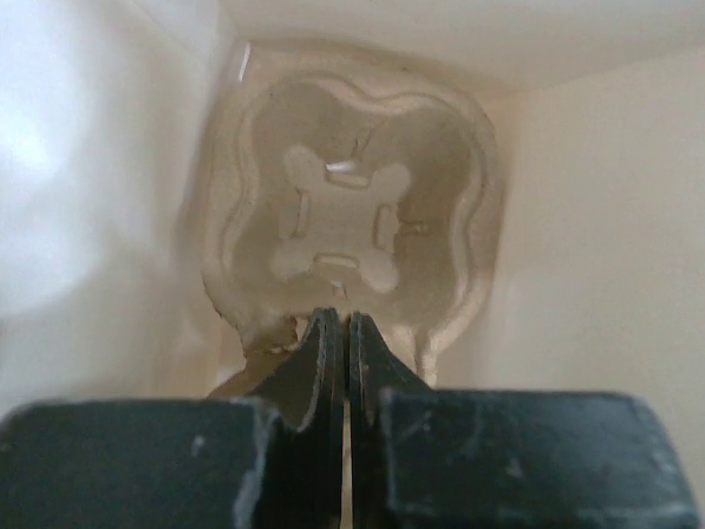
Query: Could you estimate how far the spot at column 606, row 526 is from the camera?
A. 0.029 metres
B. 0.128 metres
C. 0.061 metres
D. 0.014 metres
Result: A. 0.029 metres
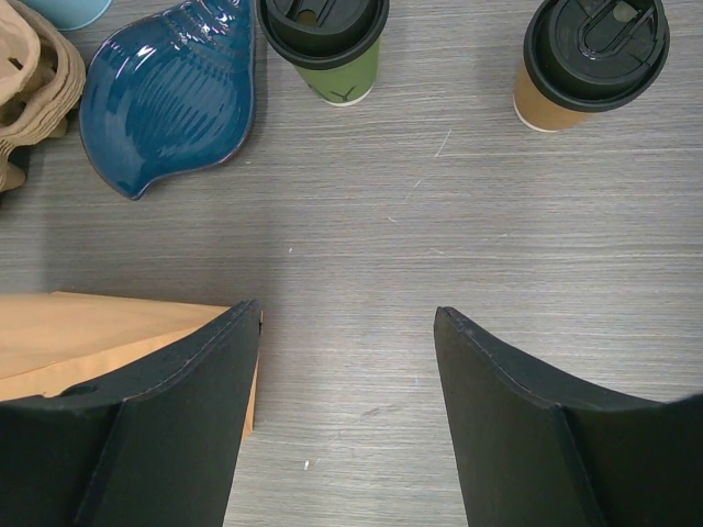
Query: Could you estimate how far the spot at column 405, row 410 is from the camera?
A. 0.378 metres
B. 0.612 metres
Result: A. 0.378 metres
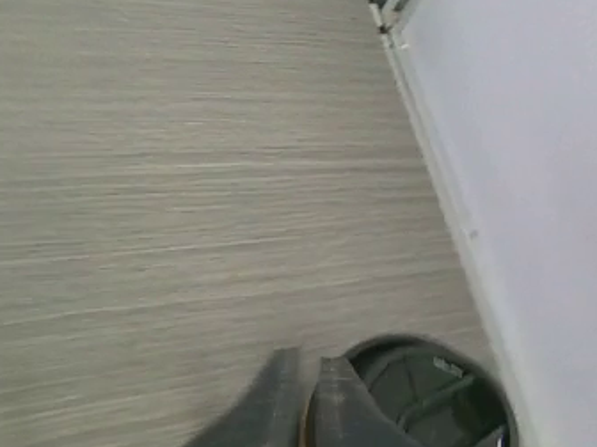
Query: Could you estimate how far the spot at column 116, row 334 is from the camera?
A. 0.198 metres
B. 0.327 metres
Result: B. 0.327 metres
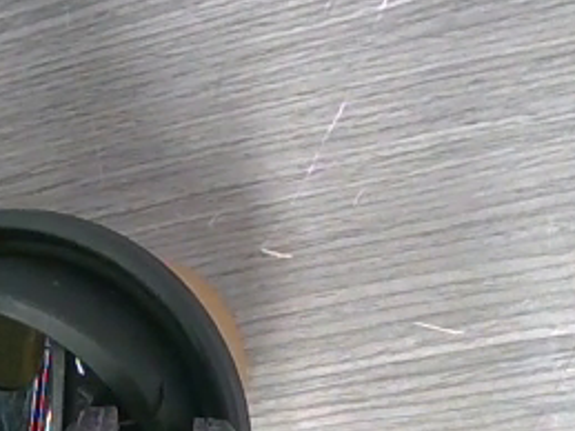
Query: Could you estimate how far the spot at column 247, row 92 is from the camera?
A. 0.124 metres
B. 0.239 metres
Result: B. 0.239 metres
